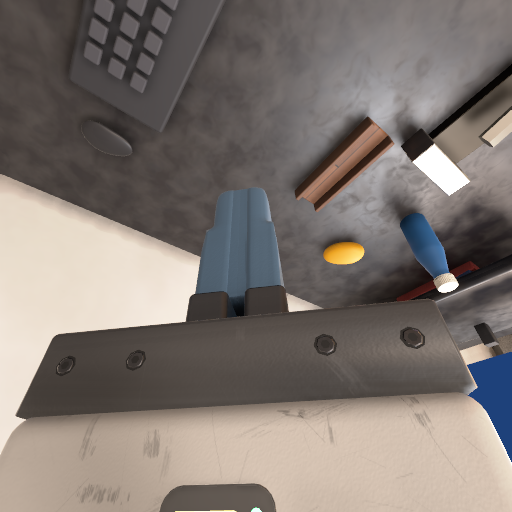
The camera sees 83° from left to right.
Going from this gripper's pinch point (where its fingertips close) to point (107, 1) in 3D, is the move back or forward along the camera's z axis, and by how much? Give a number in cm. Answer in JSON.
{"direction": "forward", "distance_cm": 20.5}

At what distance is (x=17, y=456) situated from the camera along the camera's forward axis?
5.6cm

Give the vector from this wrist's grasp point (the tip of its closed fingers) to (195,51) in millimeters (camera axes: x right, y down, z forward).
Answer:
(-78, -258, 251)

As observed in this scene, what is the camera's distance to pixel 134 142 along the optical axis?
1.623 feet

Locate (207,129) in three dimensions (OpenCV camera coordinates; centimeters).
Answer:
(-8.1, -21.2, 47.9)

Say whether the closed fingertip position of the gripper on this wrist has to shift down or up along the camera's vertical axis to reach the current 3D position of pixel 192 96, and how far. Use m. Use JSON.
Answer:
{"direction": "up", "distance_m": 0.230}

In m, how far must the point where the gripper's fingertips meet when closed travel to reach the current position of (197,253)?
0.600

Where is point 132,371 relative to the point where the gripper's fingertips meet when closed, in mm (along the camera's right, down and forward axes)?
(-25, 41, -66)

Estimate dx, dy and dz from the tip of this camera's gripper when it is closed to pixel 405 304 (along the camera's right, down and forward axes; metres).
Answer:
(0.037, 0.026, -0.066)

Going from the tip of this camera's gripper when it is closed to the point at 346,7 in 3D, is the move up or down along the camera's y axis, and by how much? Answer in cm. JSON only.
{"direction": "up", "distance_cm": 30.1}

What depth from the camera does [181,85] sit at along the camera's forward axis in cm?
41.3

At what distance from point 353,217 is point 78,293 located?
22.97 inches

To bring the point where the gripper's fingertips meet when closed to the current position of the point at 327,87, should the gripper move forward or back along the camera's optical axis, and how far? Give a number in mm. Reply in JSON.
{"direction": "forward", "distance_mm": 303}

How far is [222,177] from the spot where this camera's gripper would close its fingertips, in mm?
444

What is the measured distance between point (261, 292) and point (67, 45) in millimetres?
501

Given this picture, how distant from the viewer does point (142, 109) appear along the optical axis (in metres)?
0.437

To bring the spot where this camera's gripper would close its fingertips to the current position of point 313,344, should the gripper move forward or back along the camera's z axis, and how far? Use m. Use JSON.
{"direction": "back", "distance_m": 0.069}

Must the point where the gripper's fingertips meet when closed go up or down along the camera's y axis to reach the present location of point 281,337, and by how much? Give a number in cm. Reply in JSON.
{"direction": "down", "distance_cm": 3.3}

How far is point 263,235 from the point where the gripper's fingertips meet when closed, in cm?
3.6

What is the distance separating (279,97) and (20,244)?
1.762 feet
